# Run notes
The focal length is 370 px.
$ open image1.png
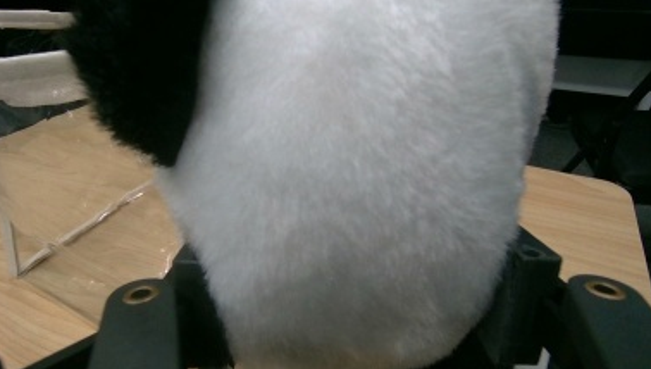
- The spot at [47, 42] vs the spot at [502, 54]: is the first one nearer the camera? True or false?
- False.
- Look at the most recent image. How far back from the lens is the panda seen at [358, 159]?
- Depth: 58 mm.
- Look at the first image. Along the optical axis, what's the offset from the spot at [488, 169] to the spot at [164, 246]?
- 282 mm farther.
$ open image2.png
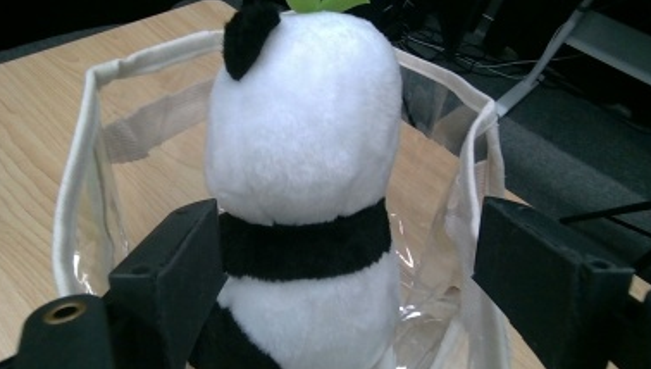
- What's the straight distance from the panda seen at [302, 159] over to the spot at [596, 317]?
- Roughly 115 mm in a straight line.
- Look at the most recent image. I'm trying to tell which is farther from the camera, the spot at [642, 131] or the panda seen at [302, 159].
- the spot at [642, 131]
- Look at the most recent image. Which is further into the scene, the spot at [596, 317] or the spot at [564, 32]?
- My answer is the spot at [564, 32].
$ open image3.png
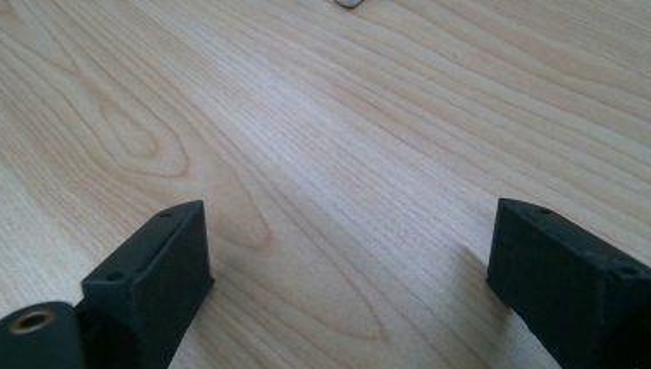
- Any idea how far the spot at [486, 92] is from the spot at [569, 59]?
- My estimate is 41 mm.
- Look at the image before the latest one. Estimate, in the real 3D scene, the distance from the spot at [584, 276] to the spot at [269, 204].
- Close to 125 mm.
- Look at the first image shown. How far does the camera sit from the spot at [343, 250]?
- Looks like 61 mm.
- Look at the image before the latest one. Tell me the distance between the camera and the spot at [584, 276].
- Somewhere near 65 mm.
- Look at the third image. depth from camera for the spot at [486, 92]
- Estimated at 139 mm.
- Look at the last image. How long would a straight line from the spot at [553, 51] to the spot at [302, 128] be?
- My estimate is 107 mm.
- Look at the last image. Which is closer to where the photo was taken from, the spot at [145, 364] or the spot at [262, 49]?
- It's the spot at [145, 364].
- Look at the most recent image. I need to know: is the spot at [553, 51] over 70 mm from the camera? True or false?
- True.
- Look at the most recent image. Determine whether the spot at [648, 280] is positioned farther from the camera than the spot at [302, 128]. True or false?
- False.
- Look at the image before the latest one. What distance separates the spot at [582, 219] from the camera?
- Estimated at 1187 mm.
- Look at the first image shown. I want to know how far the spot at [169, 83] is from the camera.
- About 62 mm from the camera.
